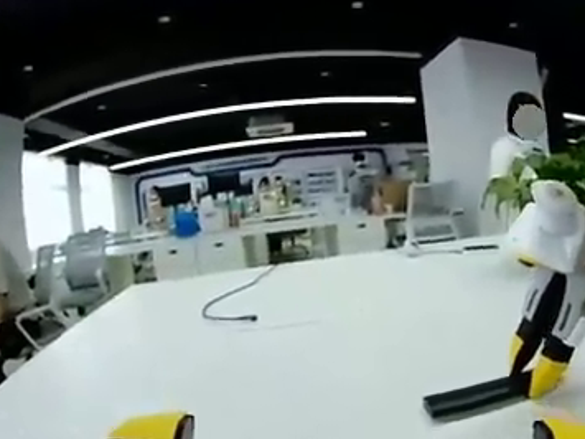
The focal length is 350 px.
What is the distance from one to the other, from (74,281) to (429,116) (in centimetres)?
405.7

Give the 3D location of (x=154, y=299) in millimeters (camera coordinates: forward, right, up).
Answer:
(933, -407, -217)

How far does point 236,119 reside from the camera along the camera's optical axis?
17.693 feet

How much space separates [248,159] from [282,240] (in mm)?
1428

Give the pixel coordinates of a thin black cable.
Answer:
(224, 296)

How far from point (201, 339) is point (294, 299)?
0.808 feet

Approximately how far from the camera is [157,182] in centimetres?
575.2

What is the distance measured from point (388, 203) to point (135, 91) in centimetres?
350.7

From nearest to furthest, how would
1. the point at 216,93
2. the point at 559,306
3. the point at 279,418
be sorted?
the point at 559,306
the point at 279,418
the point at 216,93

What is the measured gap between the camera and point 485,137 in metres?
2.940

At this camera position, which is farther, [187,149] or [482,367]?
[187,149]

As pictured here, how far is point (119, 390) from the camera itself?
0.416 m

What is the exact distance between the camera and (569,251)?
0.717 ft

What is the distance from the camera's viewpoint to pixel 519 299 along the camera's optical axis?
519mm

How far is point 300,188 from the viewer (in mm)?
5413

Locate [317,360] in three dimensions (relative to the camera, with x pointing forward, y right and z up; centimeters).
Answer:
(44.9, 2.9, -19.2)

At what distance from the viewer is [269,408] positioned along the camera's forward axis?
1.138 ft

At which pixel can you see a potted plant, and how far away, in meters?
(582,174), 0.529 meters

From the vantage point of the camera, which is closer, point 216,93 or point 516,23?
point 516,23
